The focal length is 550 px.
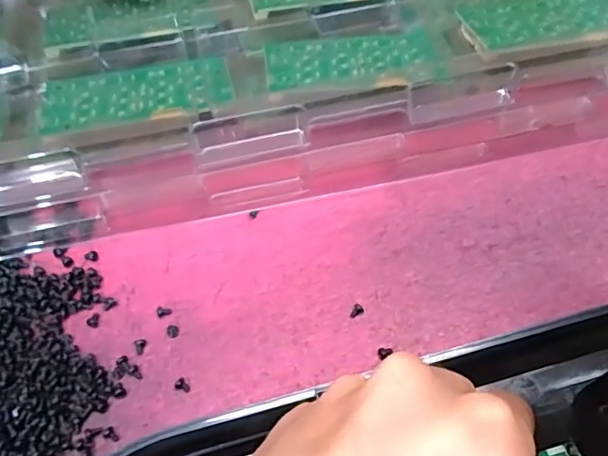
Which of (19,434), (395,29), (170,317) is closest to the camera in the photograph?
(19,434)

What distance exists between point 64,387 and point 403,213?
0.174 metres

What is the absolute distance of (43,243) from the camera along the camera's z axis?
269 mm

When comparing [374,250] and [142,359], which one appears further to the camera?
[374,250]

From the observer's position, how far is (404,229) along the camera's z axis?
270 millimetres

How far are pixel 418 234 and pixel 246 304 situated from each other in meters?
0.091

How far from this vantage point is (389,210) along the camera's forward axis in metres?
0.277

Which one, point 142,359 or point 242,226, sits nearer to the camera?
point 142,359

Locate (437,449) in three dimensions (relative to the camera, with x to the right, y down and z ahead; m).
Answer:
(0.031, 0.052, 0.128)

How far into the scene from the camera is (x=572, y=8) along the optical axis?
12.18 inches

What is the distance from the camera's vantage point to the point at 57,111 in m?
0.272

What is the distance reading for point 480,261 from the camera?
263 millimetres

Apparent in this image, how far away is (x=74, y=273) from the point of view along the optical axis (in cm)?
25.9

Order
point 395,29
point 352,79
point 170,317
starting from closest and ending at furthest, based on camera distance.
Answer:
point 170,317 → point 352,79 → point 395,29

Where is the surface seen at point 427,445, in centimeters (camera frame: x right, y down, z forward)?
(2.9, 5.1, 12.9)

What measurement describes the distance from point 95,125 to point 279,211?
98 millimetres

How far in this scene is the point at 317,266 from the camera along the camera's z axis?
0.262 meters

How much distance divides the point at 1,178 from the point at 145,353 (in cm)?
10.1

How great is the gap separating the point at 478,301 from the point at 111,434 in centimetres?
17.0

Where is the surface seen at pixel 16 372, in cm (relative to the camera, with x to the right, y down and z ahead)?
(-12.1, 6.1, 23.2)

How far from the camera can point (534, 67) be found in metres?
0.290

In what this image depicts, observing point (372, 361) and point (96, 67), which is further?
point (96, 67)

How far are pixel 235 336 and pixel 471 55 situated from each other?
7.44 inches
